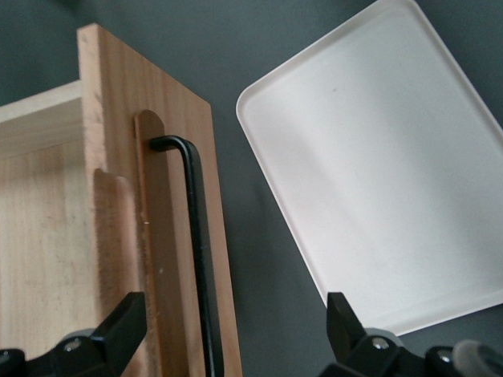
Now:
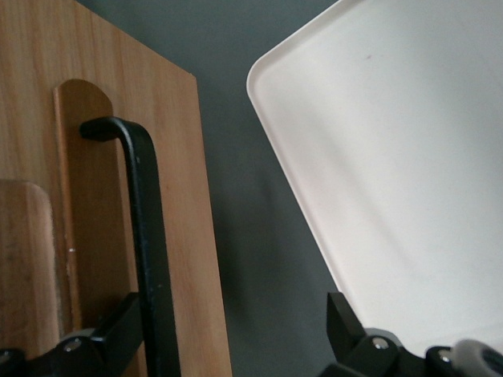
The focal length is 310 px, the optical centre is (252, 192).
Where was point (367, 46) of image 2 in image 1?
[333, 81]
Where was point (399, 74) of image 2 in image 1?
[357, 103]
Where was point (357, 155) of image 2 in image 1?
[326, 167]
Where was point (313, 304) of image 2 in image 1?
[292, 291]
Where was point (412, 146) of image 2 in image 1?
[369, 160]
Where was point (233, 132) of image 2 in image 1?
[224, 148]
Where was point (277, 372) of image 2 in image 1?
[262, 352]
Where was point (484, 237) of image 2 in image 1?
[423, 230]
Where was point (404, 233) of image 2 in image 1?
[364, 230]
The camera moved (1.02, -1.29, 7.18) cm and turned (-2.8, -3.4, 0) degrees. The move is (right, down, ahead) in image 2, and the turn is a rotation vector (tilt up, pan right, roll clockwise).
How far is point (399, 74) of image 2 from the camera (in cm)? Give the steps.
Same point in image 1: (357, 103)
Lens distortion: small
Without the rotation = (357, 103) rotated by (2.8, 3.4, 0) degrees = (380, 84)
Parallax in x = 380 - 399 = -19 px
Pixels from centre = 380 - 252 = 128 px
Depth = (focal length · move right - pixels from centre · move ahead) / parallax = (310 · 1.02 - 128 · 7.18) / (-19) = (316.2 - 919.04) / (-19) = -602.84 / (-19) = 31.7 cm
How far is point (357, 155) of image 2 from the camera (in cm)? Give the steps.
Same point in image 1: (326, 167)
Lens distortion: small
Without the rotation = (326, 167) rotated by (2.8, 3.4, 0) degrees = (346, 151)
Parallax in x = 346 - 357 = -11 px
Pixels from centre = 346 - 252 = 94 px
Depth = (focal length · move right - pixels from centre · move ahead) / parallax = (310 · 1.02 - 94 · 7.18) / (-11) = (316.2 - 674.92) / (-11) = -358.72 / (-11) = 32.6 cm
